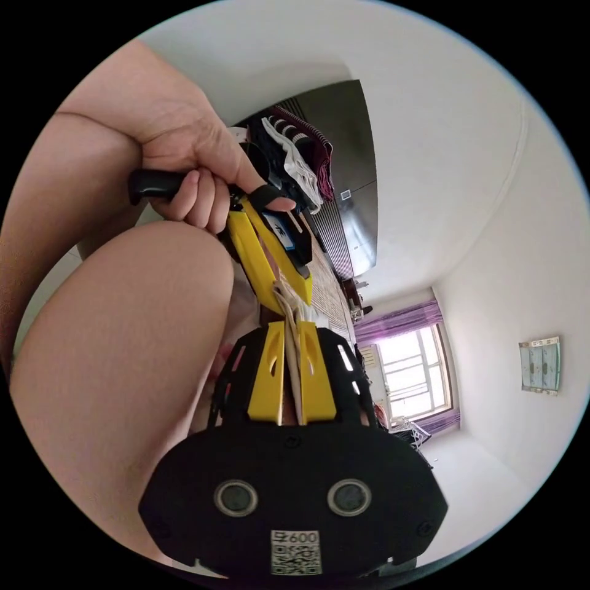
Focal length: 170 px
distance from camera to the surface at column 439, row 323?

5.44 m

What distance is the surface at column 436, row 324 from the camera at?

5.48 m

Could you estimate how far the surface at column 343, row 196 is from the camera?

2.12 m

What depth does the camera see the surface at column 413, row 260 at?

4.18 m

